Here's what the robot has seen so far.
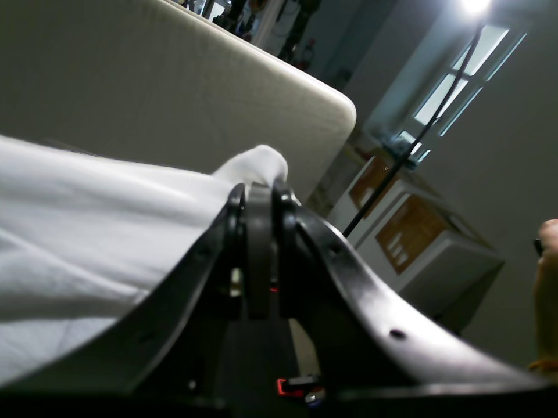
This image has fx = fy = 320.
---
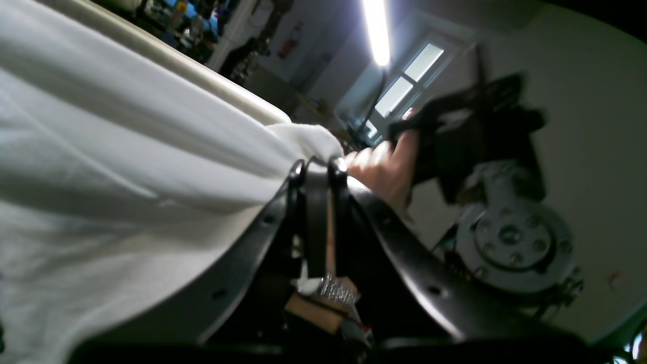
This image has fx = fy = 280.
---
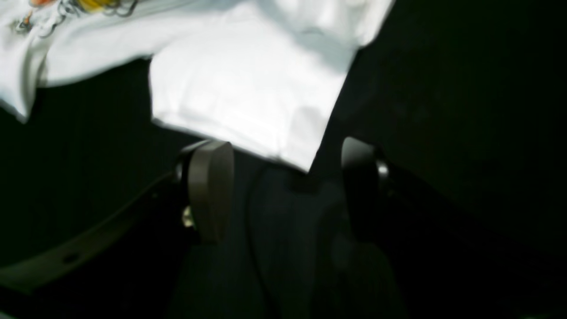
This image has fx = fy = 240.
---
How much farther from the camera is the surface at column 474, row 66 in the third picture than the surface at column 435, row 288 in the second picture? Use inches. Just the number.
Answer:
5
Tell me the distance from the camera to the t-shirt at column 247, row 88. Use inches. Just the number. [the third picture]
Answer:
8
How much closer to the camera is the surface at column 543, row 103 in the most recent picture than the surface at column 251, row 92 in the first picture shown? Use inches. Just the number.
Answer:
18
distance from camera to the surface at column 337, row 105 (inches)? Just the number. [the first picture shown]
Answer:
27
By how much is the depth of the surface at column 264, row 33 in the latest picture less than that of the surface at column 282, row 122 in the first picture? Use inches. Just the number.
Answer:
19
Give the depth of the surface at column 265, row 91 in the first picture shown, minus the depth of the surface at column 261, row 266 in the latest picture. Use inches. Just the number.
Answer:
18
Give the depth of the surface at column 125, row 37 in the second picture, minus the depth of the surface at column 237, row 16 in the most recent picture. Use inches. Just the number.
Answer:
13
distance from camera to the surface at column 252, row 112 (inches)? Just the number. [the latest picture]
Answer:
8
